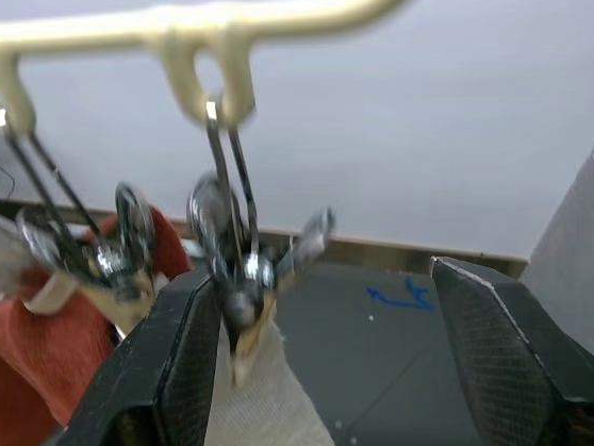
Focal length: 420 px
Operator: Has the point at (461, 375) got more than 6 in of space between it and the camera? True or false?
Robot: false
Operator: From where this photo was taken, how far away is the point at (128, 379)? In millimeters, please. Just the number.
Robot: 61
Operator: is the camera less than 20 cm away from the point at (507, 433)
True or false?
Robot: true
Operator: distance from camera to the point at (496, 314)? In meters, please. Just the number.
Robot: 0.074
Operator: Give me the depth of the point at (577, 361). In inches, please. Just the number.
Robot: 2.5
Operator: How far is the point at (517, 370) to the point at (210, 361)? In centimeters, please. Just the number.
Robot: 5.6
